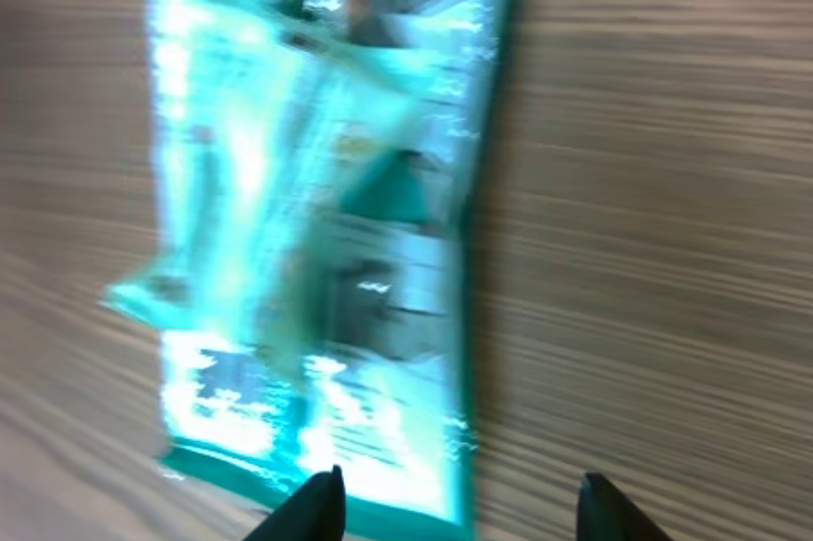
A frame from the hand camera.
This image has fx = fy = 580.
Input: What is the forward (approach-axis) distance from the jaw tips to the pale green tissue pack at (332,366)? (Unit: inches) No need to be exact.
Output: about 4 inches
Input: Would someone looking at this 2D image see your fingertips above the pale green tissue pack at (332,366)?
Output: no
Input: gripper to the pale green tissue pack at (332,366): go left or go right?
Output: left
